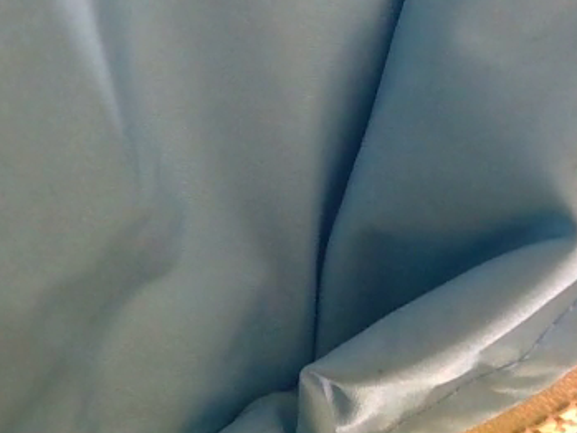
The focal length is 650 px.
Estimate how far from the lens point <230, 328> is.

98 millimeters

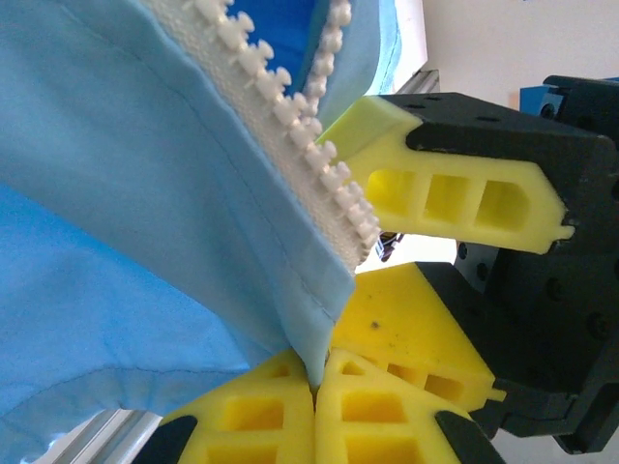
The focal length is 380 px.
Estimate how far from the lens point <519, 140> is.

75 millimeters

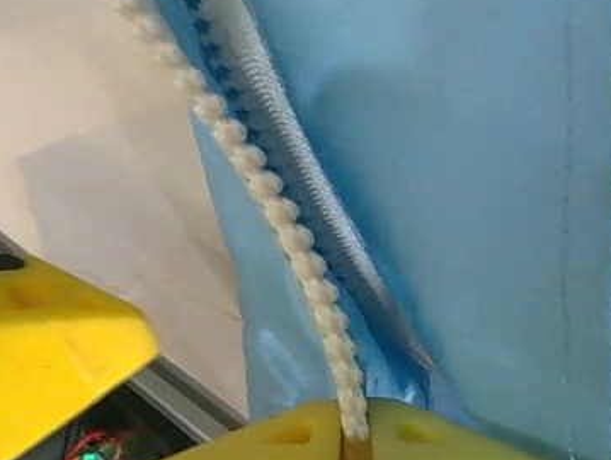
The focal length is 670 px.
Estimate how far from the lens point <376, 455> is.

75 millimeters

